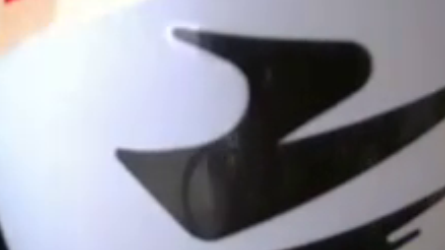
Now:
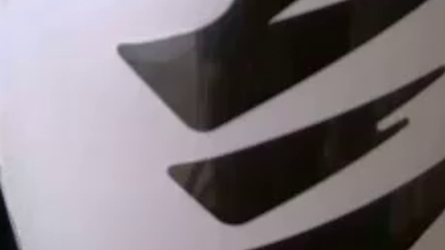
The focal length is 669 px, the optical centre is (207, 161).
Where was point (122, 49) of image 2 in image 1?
moved
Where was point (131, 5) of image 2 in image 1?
moved
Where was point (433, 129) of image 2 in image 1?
moved
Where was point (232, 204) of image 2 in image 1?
moved
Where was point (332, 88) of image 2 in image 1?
moved
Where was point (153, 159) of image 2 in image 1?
moved
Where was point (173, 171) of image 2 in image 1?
moved
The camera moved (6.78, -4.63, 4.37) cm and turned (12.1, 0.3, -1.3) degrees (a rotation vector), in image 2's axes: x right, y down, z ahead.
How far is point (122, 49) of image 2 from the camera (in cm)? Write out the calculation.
Match in image 1: it moved, so can't triangulate
Estimated depth ≈ 5.9 cm
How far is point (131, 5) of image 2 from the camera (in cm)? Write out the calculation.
Match in image 1: it moved, so can't triangulate
Estimated depth ≈ 5.8 cm
